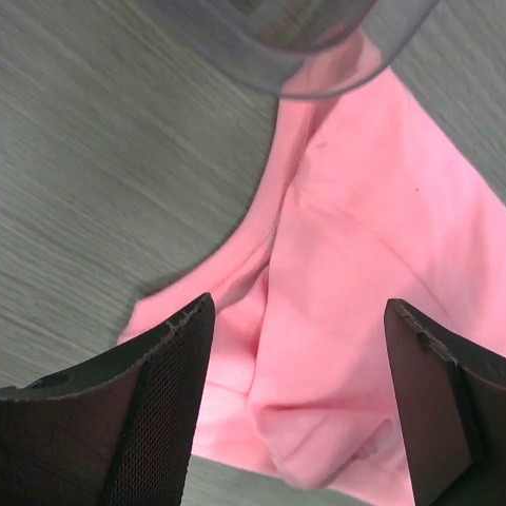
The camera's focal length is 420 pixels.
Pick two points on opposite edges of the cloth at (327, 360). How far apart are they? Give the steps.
Physical size ≈ 22.9 cm
Opposite edges: (217, 460), (501, 203)
Size in pixels = √((501 − 217)² + (460 − 203)²) = 383 px
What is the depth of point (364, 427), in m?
0.248
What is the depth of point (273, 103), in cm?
20.7
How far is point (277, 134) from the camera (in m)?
0.209
